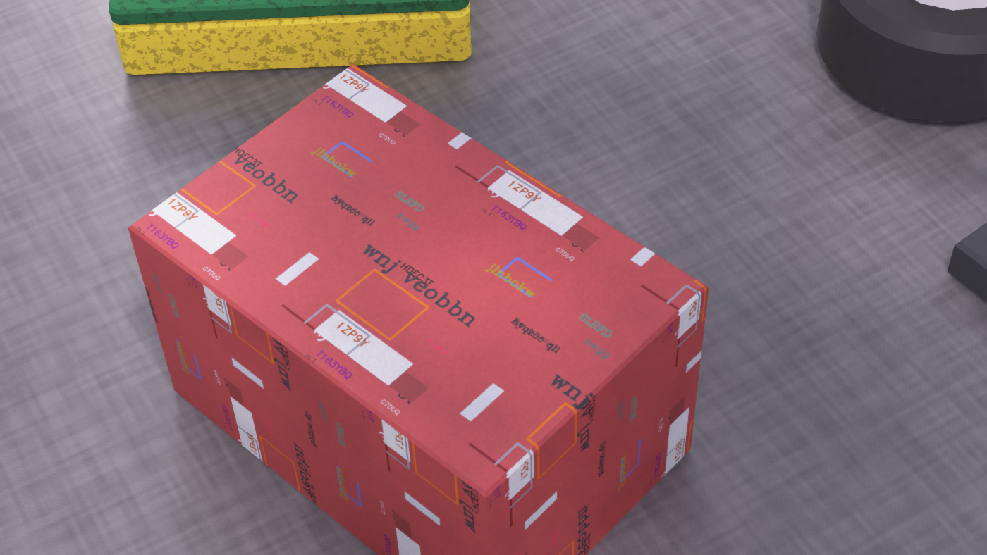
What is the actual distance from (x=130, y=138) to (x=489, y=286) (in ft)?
0.58

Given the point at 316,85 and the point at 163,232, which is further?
the point at 316,85

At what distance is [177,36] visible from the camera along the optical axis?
0.52 metres

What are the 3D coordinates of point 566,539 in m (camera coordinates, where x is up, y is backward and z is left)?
(-0.062, -0.398, -0.017)

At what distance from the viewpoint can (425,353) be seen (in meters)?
0.37

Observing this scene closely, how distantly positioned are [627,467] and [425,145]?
0.09 metres

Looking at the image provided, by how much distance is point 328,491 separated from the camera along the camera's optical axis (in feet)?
1.35

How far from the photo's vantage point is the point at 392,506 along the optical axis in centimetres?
38.8

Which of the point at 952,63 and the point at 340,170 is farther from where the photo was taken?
the point at 952,63

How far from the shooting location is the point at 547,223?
15.61 inches

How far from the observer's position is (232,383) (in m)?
0.41

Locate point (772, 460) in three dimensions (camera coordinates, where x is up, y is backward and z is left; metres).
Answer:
(-0.047, -0.431, -0.072)

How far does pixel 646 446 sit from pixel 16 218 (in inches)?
8.10

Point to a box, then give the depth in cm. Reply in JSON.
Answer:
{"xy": [423, 331], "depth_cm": 37.6}

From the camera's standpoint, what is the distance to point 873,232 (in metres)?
0.48

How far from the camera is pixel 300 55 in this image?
0.53 meters

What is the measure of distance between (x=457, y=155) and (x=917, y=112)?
16.5 cm

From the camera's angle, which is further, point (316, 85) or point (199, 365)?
point (316, 85)
